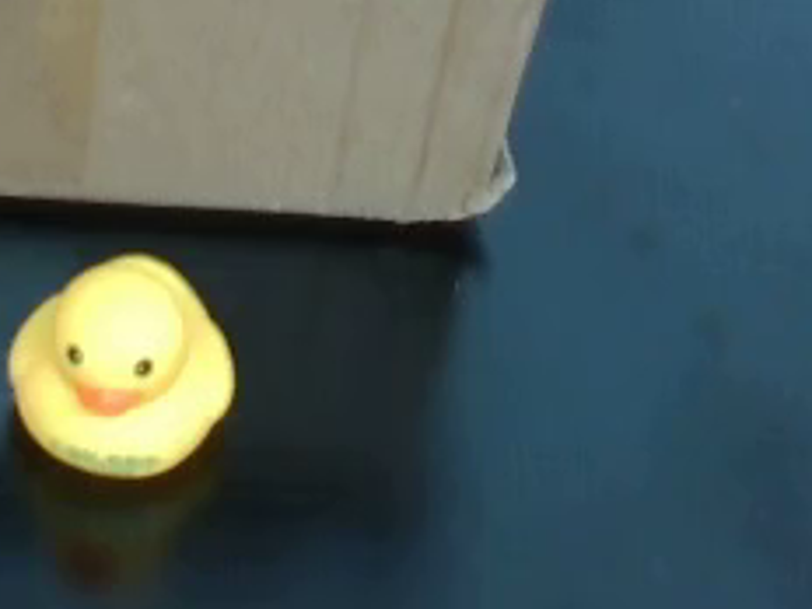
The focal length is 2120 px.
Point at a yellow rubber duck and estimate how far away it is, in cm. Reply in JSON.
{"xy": [124, 372], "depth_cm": 42.5}
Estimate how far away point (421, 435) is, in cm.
46.5
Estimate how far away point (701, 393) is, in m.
0.48
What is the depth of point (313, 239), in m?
0.51
